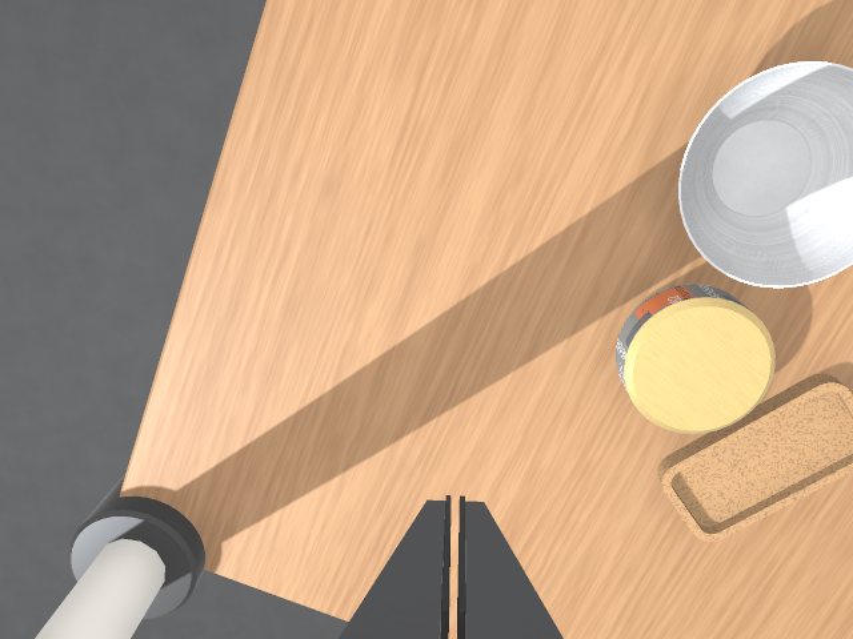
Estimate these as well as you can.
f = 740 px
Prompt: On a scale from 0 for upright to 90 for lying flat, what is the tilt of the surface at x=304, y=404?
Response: 90 deg

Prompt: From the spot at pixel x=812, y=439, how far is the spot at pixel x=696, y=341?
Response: 12.0 centimeters

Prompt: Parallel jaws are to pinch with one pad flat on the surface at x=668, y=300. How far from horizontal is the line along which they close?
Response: 1 deg

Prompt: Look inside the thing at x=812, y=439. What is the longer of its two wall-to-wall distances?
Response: 11.5 centimeters

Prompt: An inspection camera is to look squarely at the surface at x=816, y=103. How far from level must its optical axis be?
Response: 38 deg

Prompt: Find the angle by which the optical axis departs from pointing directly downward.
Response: 19 deg

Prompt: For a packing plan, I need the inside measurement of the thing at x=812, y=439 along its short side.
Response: 5.3 centimeters

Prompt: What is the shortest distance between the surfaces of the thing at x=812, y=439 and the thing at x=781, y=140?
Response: 8.7 centimeters

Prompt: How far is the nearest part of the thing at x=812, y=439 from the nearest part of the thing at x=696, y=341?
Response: 1.7 centimeters

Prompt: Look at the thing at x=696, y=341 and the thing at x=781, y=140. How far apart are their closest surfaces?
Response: 2.0 centimeters

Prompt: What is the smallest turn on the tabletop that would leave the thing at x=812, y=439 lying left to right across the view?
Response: 36 deg

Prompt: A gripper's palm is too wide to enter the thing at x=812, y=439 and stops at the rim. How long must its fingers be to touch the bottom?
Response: 0.8 centimeters

